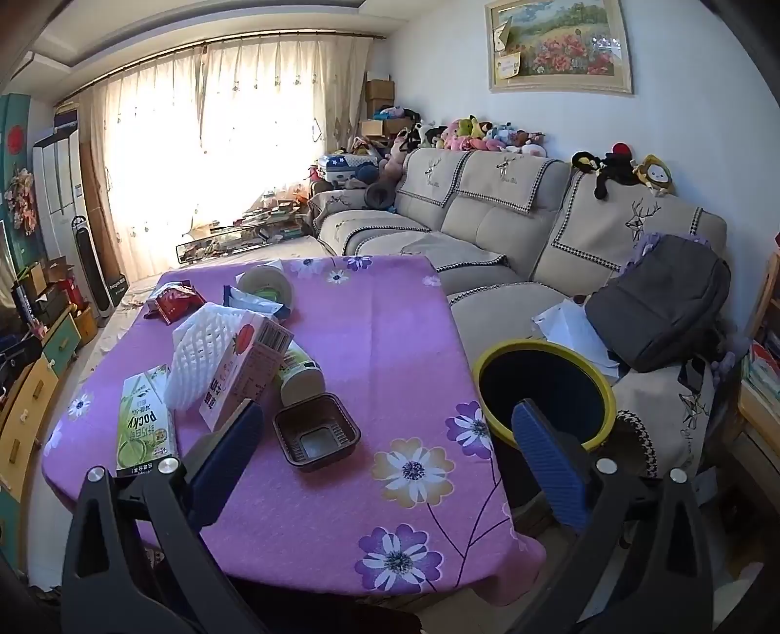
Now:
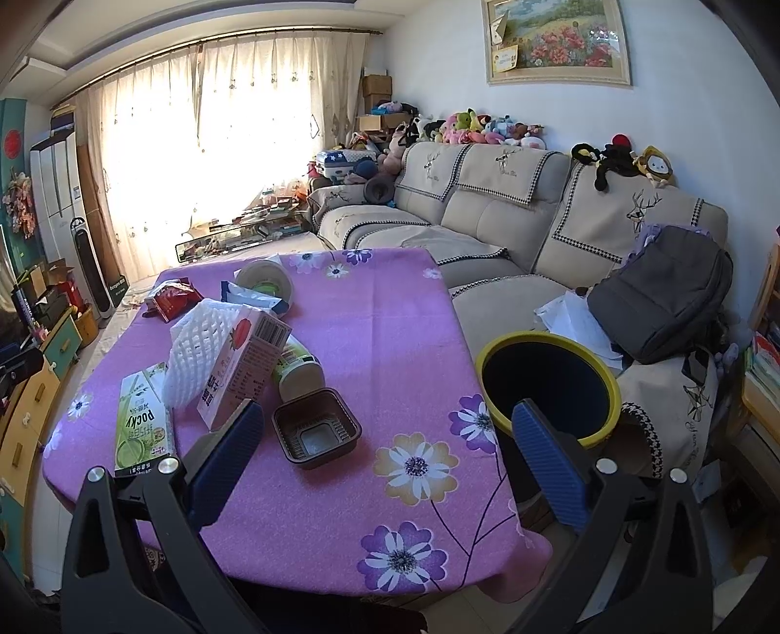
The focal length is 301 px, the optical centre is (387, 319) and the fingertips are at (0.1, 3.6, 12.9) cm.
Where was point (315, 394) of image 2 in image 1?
[316, 399]
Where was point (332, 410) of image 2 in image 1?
[331, 415]
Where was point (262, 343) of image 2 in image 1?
[264, 349]
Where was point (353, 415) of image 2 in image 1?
[353, 420]
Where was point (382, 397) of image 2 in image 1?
[381, 403]
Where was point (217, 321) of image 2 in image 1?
[221, 326]
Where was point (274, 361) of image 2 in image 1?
[276, 366]
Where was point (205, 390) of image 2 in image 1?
[207, 393]
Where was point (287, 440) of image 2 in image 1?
[288, 443]
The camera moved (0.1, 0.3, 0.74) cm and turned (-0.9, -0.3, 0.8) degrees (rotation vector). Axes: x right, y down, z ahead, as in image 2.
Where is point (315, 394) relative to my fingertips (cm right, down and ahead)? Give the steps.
Same point in image 1: (316, 399)
Lens distortion: small
Without the rotation = (316, 399) rotated by (0.9, 0.3, -0.8) degrees = (319, 395)
Shift in x = 319 - 315 = 4 px, too small to triangulate
Estimated depth ≈ 27.7 cm
Right of the camera ≈ -6.9 cm
Down from the camera ≈ 7.3 cm
Offset = (right, down, depth) - fingertips = (-6.9, 7.3, 27.7) - (0.1, 3.6, 12.9) = (-7.0, 3.7, 14.8) cm
Would the fingertips close on that exact spot? no
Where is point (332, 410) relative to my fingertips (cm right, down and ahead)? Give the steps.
Same point in image 1: (331, 415)
Lens distortion: small
Without the rotation = (331, 415) rotated by (0.9, 0.3, -0.8) degrees = (334, 410)
Shift in x = 334 - 332 = 2 px, too small to triangulate
Estimated depth ≈ 27.7 cm
Right of the camera ≈ -5.3 cm
Down from the camera ≈ 8.8 cm
Offset = (right, down, depth) - fingertips = (-5.3, 8.8, 27.7) - (0.1, 3.6, 12.9) = (-5.4, 5.2, 14.8) cm
Would the fingertips close on that exact spot? no
